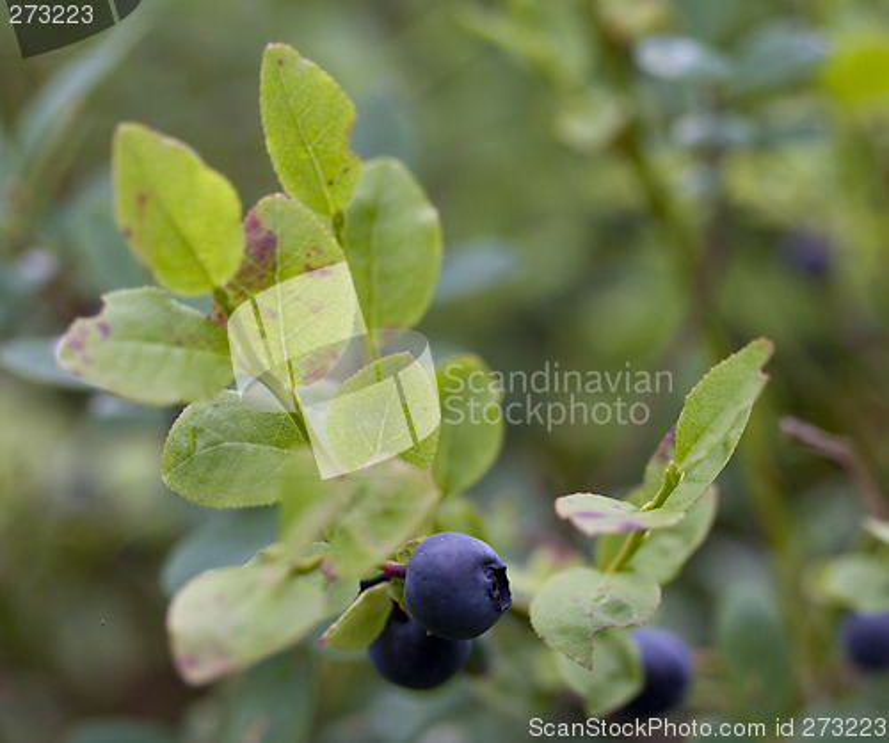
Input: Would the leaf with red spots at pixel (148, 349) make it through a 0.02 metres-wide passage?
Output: yes
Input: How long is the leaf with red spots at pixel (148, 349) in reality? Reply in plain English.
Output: The object referred to as the leaf with red spots at pixel (148, 349) is roughly 0.012 metres long.
